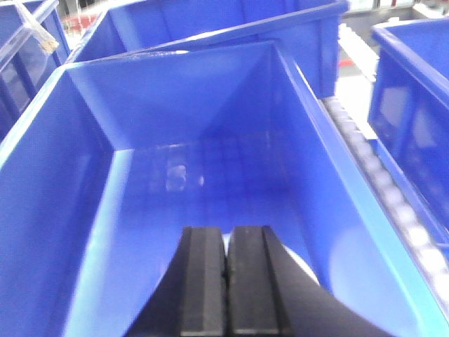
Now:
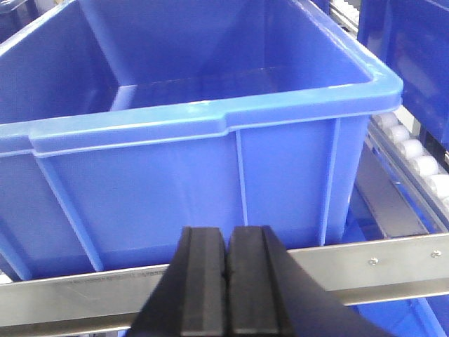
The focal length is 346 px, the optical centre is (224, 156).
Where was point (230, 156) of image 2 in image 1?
out of view
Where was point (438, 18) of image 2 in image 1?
out of view
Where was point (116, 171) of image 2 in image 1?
out of view
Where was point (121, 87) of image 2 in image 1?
[116, 152]
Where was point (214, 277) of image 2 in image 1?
on the gripper
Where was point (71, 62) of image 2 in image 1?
[62, 152]
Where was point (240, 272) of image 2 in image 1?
on the gripper
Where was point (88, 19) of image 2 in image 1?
[79, 89]
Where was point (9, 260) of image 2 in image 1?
out of view
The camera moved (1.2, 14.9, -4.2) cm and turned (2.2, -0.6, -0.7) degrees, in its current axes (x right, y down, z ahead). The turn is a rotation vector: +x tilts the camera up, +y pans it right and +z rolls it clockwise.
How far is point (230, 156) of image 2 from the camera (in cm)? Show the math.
Match in image 1: out of view, so can't triangulate
Depth ≈ 25.2 cm
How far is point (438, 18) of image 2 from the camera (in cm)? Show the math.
Match in image 1: out of view, so can't triangulate
Depth ≈ 41.3 cm
